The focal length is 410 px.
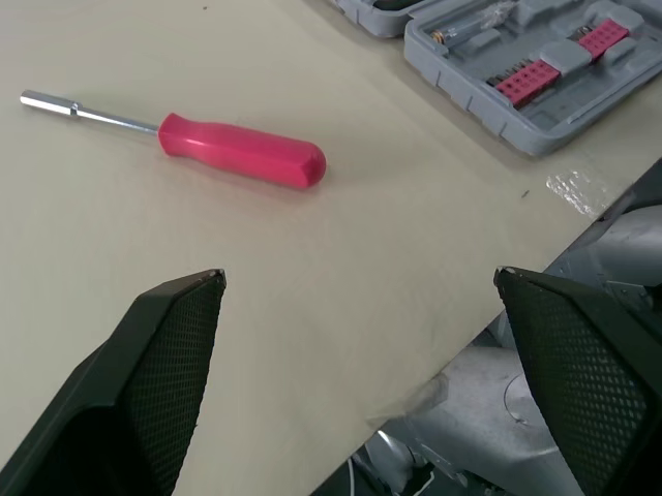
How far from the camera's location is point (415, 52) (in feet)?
0.808

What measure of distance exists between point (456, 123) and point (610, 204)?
0.095m

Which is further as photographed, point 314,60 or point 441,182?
point 314,60

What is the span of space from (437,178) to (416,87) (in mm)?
72

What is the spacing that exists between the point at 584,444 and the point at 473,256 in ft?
0.445

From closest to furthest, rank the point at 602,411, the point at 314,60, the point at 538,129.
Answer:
the point at 602,411 < the point at 538,129 < the point at 314,60

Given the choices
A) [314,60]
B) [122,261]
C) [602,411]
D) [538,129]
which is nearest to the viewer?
[602,411]

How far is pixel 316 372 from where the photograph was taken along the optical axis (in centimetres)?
16.8

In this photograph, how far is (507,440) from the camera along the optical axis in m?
0.256

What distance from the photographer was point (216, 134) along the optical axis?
0.202m

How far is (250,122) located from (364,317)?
0.430 feet

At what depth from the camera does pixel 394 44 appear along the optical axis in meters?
0.275

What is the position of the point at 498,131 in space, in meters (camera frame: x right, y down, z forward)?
(0.093, -0.067, 0.227)

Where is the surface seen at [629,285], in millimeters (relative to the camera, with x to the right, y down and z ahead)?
(296, 35, 400)

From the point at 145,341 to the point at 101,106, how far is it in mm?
226

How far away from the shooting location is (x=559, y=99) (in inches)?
9.56

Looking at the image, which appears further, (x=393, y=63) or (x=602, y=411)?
(x=393, y=63)

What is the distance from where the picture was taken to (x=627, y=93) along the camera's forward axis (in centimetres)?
23.3

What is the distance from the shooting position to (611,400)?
2.45 inches

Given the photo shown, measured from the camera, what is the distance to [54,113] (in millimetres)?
234

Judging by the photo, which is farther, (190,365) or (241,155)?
(241,155)

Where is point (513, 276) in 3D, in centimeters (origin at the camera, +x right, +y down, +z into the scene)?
(4.3, 0.6, 9.7)

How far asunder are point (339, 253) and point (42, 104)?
189mm
